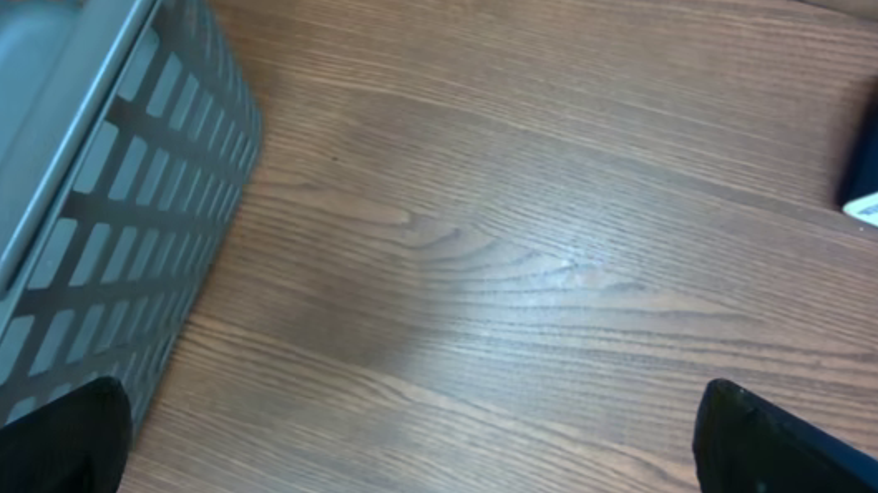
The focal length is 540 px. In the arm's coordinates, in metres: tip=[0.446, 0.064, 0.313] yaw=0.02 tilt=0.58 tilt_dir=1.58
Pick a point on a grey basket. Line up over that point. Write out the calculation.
Grey basket: pixel (67, 120)
Going straight down, the gripper lands at: (400, 313)
Error right in the picture ~ -0.095 m
Error up in the picture ~ 0.067 m
Picture right, in the arm's axes = (cos(yaw), sin(yaw)) = (cos(0.02), sin(0.02)) = (1.000, 0.020)
Picture up, in the arm's axes = (-sin(yaw), cos(yaw)) = (-0.020, 1.000)
Move = error right * picture right + error up * picture up = -0.095 * (1.000, 0.020) + 0.067 * (-0.020, 1.000) = (-0.096, 0.065) m
New position = tip + move = (0.446, 0.064) + (-0.096, 0.065) = (0.350, 0.129) m
Distance to move = sqrt((-0.096)**2 + 0.065**2) = 0.116 m
Already lined up (within 0.02 m)? 0.116 >= 0.02, so no
